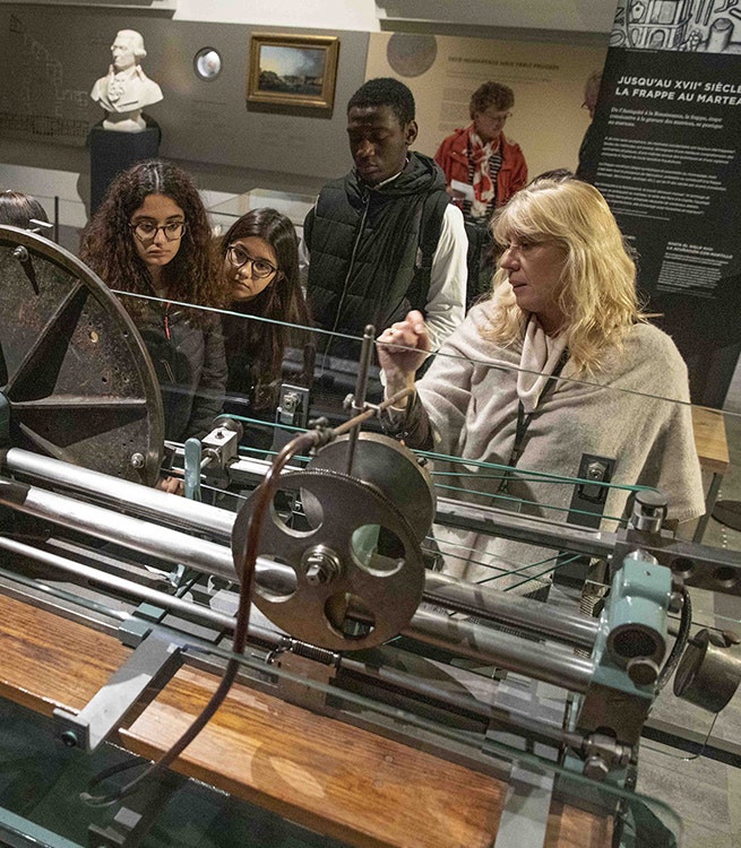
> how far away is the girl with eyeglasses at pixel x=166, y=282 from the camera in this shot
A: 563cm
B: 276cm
B
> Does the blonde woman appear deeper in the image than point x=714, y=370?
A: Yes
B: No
B
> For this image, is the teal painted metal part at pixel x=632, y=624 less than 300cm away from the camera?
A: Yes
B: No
A
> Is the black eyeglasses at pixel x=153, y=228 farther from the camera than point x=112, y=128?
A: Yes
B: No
B
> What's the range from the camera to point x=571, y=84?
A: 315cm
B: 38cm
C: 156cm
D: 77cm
A
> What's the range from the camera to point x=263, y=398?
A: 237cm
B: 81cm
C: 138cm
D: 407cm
A
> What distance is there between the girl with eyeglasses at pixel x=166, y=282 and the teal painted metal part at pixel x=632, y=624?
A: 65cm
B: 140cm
B
